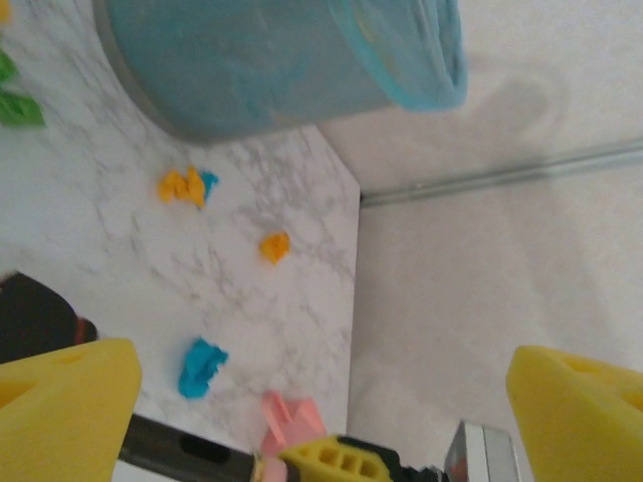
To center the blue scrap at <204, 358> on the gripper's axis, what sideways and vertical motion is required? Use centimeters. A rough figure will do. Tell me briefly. You'd move 12cm left and 23cm down.
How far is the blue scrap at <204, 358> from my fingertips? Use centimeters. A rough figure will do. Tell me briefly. roughly 33cm
